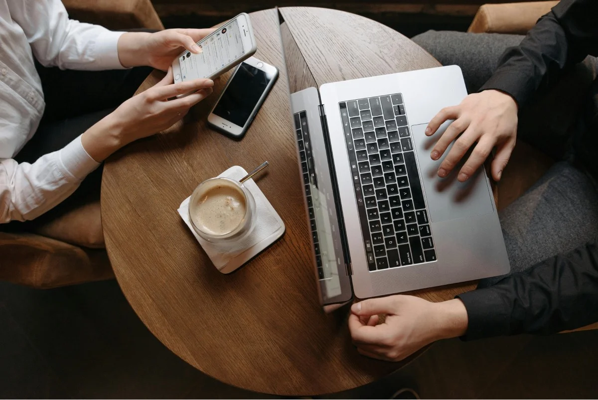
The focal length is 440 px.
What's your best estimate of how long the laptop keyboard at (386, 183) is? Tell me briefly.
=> around 25.0 cm
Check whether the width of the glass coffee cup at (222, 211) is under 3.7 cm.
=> No
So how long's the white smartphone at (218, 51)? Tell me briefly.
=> About 13.6 cm, I think.
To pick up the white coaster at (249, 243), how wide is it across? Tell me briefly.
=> Somewhere near 12.4 cm.
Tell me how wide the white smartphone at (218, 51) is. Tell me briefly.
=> Looks like 5.8 cm.
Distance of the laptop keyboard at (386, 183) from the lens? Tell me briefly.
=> 64.6 cm from the camera.
